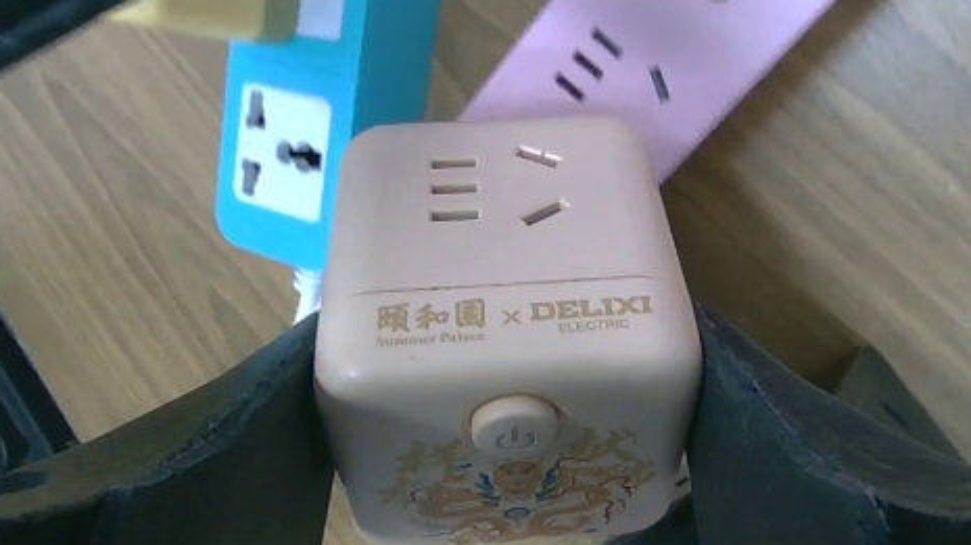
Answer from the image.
With left and right reversed by mistake, which of the plug block @ (510,318) or the blue power strip @ (320,111) would be picked as 'the one on the left'? The plug block
If a bug swapped left and right in a detector, which object would it wrongly call the left one, the plug block @ (510,318) or the blue power strip @ (320,111)? The plug block
Which would a tape measure from the camera show a bigger reading for, the plug block @ (510,318) or the blue power strip @ (320,111)? The blue power strip
